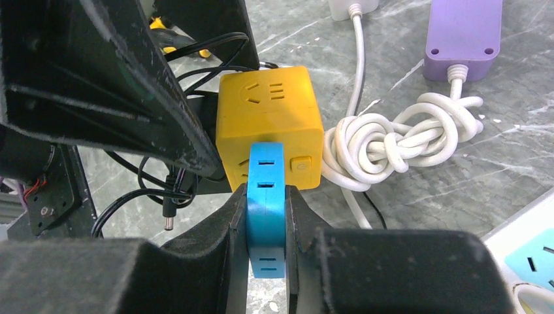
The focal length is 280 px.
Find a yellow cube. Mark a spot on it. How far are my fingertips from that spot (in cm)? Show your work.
Where the fingertips would meet: at (271, 191), depth: about 14.9 cm
Yellow cube: at (268, 110), depth: about 16.0 cm
Forward = object depth - fingertip depth = 16.0 - 14.9 = 1.1 cm
Right of the fingertips: about -0.2 cm
Down from the fingertips: about -4.4 cm
Straight-line distance = sqrt(forward^2 + right^2 + down^2) = sqrt(1.1^2 + (-0.2)^2 + (-4.4)^2) = 4.5 cm
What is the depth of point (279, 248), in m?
0.119
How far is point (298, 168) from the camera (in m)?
0.170
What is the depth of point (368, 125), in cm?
19.5
